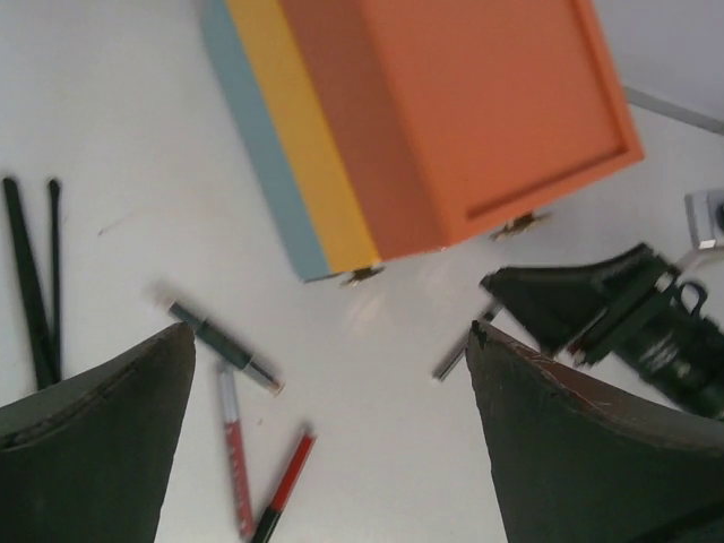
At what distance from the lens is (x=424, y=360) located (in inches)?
18.77

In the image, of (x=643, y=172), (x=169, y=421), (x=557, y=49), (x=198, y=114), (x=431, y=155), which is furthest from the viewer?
(x=643, y=172)

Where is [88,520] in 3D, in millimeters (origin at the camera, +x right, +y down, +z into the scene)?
(-48, 44, 82)

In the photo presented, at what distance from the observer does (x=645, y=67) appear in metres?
0.622

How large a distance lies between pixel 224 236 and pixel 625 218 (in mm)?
504

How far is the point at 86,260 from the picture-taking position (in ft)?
1.157

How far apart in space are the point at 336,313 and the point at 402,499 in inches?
7.24

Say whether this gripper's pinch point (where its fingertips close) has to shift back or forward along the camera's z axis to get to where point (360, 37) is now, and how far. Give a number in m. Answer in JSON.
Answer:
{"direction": "forward", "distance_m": 0.084}

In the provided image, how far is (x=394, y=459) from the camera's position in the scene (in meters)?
0.452

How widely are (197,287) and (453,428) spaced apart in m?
0.281

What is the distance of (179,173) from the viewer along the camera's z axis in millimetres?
390

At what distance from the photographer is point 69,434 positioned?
0.076 metres

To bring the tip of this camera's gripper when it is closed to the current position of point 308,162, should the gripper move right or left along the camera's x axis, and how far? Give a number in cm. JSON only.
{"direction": "left", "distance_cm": 2.6}

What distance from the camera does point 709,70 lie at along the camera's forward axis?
0.631m

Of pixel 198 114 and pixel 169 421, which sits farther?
pixel 198 114

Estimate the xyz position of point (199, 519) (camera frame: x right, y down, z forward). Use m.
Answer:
(-0.127, 0.194, 0.370)

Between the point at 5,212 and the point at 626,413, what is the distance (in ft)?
1.295

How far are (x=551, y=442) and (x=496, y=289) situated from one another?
0.305 metres

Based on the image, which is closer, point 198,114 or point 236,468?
point 236,468

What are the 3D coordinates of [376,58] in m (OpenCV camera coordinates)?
(0.006, -0.101, 0.230)

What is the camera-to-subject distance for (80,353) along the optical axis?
34.5 cm

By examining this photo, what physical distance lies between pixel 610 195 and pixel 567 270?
1.033 ft

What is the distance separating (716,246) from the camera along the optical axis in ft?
1.117

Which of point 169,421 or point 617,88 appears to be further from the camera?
point 617,88

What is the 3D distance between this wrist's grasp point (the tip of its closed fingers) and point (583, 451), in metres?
0.083

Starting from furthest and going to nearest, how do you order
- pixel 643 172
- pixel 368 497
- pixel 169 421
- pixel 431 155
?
1. pixel 643 172
2. pixel 368 497
3. pixel 431 155
4. pixel 169 421

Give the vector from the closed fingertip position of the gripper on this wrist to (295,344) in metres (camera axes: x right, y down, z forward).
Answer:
(-0.048, 0.045, 0.271)
